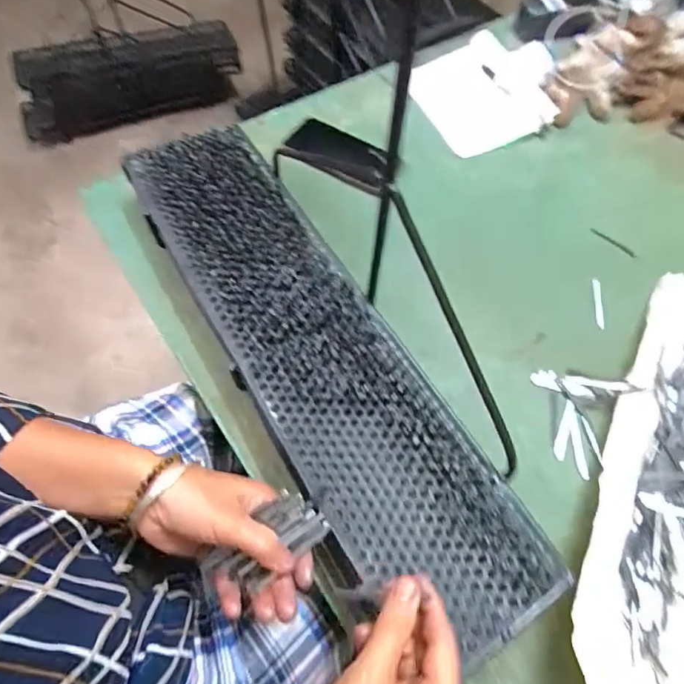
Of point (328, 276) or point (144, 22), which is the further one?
point (144, 22)

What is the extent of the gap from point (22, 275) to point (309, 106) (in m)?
1.102

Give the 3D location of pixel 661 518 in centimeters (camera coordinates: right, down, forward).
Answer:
(30.1, 16.6, 41.5)

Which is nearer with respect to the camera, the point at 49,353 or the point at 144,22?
the point at 49,353

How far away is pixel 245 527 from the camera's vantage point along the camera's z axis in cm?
33.2

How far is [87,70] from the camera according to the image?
5.191 feet

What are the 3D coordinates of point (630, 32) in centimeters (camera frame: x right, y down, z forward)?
(51.5, -55.0, 79.1)

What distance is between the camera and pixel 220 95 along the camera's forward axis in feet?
5.431

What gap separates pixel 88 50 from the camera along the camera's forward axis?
156.2cm

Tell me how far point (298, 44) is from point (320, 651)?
5.271 ft

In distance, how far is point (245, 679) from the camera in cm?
39.5

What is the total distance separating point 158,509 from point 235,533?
5.4 centimetres

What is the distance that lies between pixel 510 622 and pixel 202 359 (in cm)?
37.6

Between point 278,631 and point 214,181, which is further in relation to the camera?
point 214,181

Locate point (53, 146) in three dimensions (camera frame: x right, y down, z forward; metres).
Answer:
(-0.918, -0.627, 1.550)

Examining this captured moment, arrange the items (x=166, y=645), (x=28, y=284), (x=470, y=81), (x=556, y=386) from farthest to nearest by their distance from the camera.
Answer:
(x=28, y=284) → (x=470, y=81) → (x=556, y=386) → (x=166, y=645)

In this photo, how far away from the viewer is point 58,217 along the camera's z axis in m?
1.410

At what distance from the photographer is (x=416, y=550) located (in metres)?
0.359

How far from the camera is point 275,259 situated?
0.471 metres

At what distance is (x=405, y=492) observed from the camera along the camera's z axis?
386 millimetres

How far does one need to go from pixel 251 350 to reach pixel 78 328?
0.981 metres

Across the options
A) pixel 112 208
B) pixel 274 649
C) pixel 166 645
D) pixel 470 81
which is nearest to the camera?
pixel 166 645

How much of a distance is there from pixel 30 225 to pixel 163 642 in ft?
4.739
